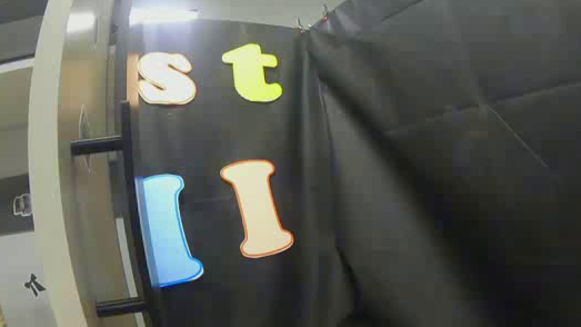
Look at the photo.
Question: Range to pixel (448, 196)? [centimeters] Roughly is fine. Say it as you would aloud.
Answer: Seventy-seven centimetres

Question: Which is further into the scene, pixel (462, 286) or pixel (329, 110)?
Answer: Pixel (329, 110)

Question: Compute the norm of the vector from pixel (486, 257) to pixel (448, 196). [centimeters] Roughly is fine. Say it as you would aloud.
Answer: Eighteen centimetres

